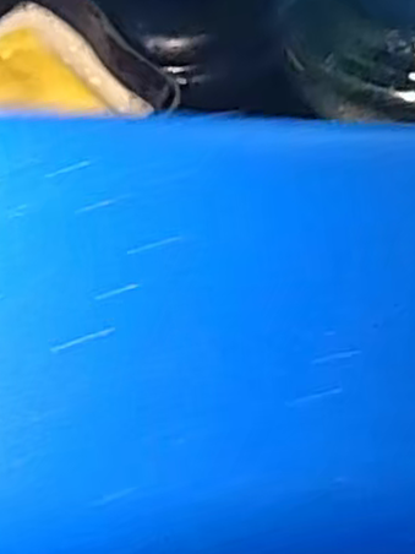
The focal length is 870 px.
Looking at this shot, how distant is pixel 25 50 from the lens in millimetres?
766

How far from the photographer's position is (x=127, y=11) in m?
0.83

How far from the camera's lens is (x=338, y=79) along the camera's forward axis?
2.046ft

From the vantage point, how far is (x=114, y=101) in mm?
746

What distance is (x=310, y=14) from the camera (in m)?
0.64

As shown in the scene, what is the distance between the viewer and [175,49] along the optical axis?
2.531 ft

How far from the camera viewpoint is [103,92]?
29.87 inches

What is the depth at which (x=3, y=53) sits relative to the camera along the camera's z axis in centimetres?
76.4

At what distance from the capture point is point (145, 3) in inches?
32.35

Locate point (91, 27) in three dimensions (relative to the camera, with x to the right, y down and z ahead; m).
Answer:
(-0.102, -0.211, 0.776)

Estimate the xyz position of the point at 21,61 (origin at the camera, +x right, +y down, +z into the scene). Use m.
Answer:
(-0.160, -0.182, 0.763)
